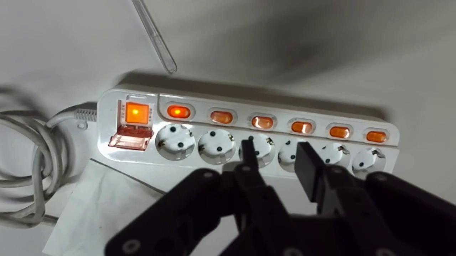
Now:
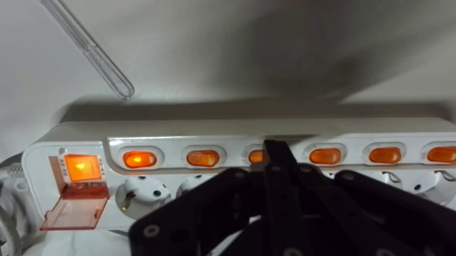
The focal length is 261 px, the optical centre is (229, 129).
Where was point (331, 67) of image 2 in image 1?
[310, 73]
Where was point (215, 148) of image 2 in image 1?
[231, 111]
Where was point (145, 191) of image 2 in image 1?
[172, 141]
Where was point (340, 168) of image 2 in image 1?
[310, 138]
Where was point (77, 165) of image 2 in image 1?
[134, 111]
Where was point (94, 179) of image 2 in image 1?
[142, 124]
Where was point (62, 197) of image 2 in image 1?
[117, 133]
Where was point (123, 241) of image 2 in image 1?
on the gripper
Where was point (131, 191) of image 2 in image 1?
[162, 140]
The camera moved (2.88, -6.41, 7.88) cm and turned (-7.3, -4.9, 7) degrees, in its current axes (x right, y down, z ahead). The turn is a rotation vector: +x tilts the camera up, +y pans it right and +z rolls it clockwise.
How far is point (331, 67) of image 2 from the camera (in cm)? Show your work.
Same point in image 1: (310, 73)
Lens distortion: small
Without the rotation = (310, 73) rotated by (7.3, 4.9, -7) degrees = (329, 23)
Shift in y = 23 - 67 = -44 px
Pixels from centre = 23 - 129 = -106 px
Depth = (focal length * move down - pixels from centre * move ahead) / shift = (261 * (-6.41) - (-106) * 7.88) / (-44) = (-1673.01 - (-835.28)) / (-44) = -837.73 / (-44) = 19.0 cm
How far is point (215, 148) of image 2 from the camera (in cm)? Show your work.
Same point in image 1: (231, 111)
Lens distortion: small
Without the rotation = (231, 111) rotated by (7.3, 4.9, -7) degrees = (249, 76)
Shift in y = 76 - 148 = -72 px
Pixels from centre = 76 - 129 = -53 px
Depth = (focal length * move down - pixels from centre * move ahead) / shift = (261 * (-6.41) - (-53) * 7.88) / (-72) = (-1673.01 - (-417.64)) / (-72) = -1255.37 / (-72) = 17.4 cm
